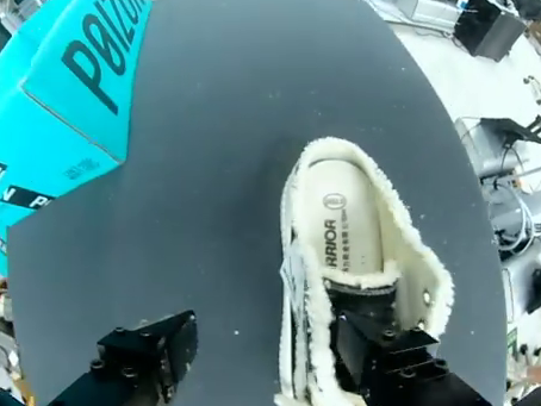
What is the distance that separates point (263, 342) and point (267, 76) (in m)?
0.266

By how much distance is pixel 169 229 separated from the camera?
0.711 feet

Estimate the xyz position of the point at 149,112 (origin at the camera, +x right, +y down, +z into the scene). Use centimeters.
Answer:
(-13.8, -10.8, 25.5)

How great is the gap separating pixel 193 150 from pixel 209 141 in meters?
0.018

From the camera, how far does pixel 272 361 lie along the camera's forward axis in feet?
0.594

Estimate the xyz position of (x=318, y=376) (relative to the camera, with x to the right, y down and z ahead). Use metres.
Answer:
(0.023, 0.081, 0.096)

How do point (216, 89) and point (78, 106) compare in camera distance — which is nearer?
point (78, 106)

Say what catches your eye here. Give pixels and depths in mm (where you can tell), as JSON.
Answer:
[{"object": "teal shoebox", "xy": [70, 77]}, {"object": "shoe", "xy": [315, 329], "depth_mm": 104}]

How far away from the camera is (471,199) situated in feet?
0.688

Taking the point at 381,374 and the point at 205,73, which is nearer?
the point at 381,374

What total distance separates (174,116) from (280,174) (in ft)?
0.445

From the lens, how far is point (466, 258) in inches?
7.62

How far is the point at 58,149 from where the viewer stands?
171 millimetres

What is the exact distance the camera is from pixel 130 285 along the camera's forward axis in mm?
204

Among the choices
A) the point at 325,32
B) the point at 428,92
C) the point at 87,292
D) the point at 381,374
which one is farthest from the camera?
the point at 325,32

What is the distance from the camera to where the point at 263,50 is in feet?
0.886

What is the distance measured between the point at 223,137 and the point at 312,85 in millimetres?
112

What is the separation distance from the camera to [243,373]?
0.179m
